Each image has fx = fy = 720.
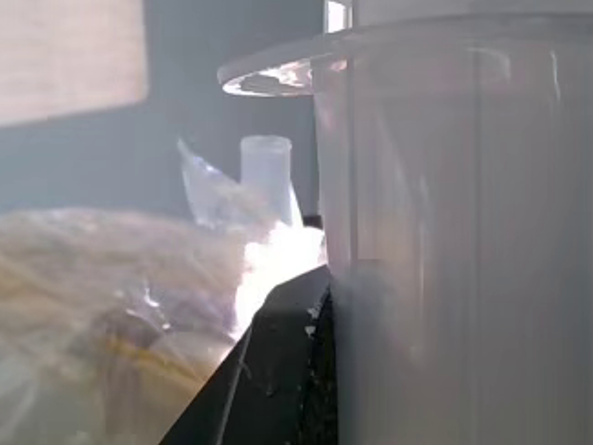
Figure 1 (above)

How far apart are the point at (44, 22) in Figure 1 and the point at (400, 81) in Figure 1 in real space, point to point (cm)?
68.5 cm

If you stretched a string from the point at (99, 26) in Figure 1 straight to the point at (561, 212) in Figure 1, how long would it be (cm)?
72.8 cm

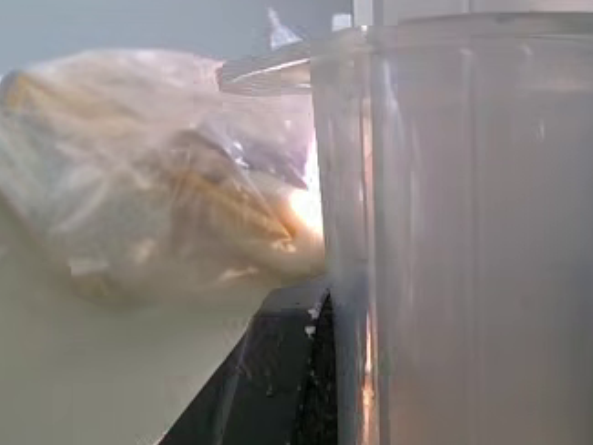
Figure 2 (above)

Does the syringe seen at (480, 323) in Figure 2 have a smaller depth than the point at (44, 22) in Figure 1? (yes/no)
yes

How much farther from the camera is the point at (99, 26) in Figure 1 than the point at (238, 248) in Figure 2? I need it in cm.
32.0 cm

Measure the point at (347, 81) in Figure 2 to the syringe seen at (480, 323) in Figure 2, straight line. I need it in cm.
2.8 cm

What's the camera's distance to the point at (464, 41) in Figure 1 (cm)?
6.9 cm

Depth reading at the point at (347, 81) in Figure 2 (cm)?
7.5 cm

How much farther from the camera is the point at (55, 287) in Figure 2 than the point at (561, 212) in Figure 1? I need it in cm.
33.3 cm

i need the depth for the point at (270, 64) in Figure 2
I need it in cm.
8.2 cm

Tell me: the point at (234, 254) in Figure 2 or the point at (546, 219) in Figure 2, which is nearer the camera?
the point at (546, 219) in Figure 2

